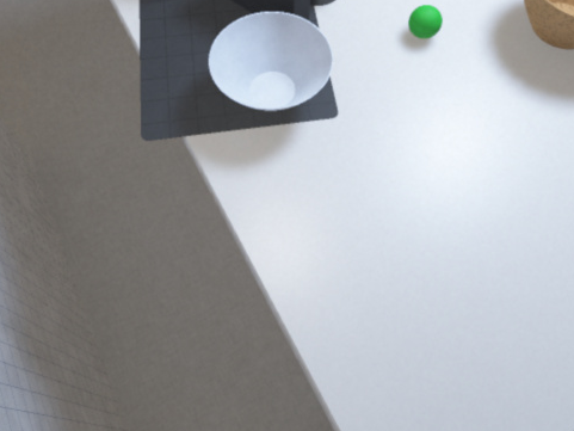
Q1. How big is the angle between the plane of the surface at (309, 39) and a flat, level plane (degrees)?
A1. 57

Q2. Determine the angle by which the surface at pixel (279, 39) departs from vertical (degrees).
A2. 35

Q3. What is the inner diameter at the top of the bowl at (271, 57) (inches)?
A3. 5.1

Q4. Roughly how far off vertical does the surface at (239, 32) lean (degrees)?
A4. 32

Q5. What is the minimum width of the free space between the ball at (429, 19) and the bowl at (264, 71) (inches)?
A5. 4.8

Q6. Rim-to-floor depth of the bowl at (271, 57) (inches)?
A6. 2.2

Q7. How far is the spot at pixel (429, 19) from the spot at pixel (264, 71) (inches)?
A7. 7.9

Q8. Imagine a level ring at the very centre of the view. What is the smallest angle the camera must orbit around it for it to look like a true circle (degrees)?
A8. 23

